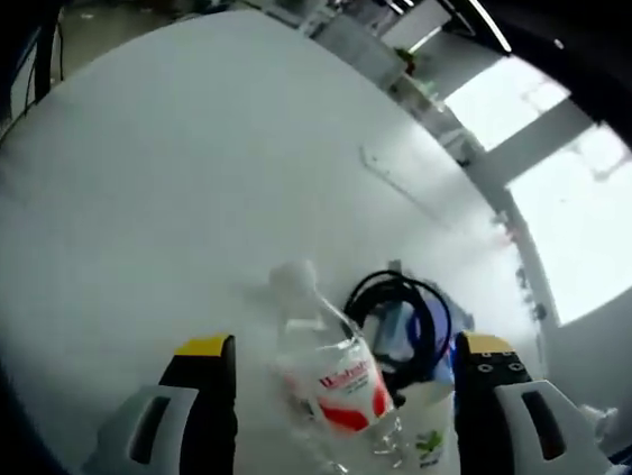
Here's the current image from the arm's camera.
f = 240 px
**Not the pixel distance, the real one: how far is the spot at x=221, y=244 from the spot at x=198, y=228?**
roughly 2.2 centimetres

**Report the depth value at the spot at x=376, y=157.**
roughly 40.5 centimetres

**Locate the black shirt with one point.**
not found

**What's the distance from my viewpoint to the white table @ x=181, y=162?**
roughly 17.9 centimetres

